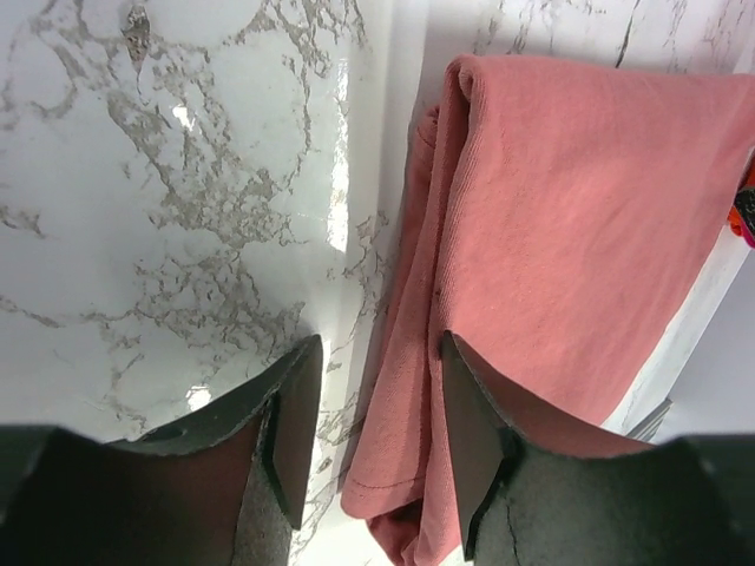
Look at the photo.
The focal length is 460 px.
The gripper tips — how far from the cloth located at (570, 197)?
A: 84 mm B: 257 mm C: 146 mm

A: 84 mm

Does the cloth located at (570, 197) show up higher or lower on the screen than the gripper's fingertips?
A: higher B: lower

A: higher

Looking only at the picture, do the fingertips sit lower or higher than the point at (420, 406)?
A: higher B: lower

A: higher

